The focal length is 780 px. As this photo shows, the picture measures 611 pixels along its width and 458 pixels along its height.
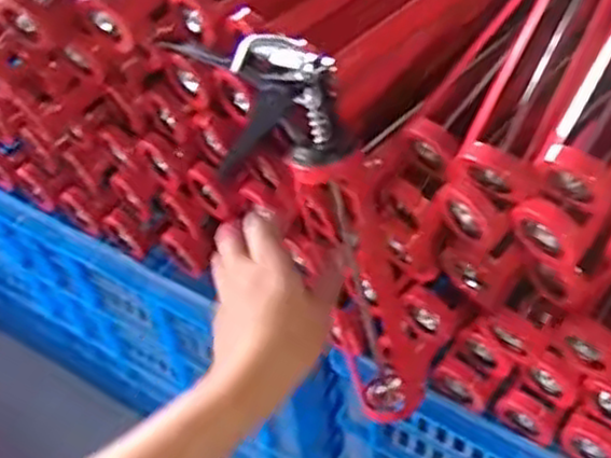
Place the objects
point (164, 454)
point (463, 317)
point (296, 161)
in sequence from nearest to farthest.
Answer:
point (164, 454), point (296, 161), point (463, 317)

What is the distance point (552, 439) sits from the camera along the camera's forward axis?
644 millimetres

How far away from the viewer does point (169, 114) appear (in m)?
0.693

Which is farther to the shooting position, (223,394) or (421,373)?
(421,373)

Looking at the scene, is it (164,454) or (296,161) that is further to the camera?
(296,161)

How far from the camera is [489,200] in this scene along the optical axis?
516 mm

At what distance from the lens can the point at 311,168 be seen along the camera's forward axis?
0.545 m

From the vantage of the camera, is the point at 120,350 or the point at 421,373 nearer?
the point at 421,373

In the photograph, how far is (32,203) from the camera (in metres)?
0.842

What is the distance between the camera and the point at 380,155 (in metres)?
0.579

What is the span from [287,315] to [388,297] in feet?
0.553

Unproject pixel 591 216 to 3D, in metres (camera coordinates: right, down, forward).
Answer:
(0.182, -0.007, 0.482)

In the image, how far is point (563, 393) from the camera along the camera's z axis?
618 mm

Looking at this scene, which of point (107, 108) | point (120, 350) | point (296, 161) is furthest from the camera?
point (120, 350)

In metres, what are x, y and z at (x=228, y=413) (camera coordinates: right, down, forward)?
(-0.042, 0.105, 0.475)

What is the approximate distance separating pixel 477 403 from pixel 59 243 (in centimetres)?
43.0

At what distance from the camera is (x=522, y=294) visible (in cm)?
62.6

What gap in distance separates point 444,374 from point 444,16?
0.303m

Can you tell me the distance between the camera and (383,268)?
2.090 ft

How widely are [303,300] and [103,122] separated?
329 mm

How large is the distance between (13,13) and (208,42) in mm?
162

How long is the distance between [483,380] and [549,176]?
9.20 inches

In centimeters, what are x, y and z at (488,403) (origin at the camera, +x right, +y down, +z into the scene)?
(15.5, 14.7, 66.2)
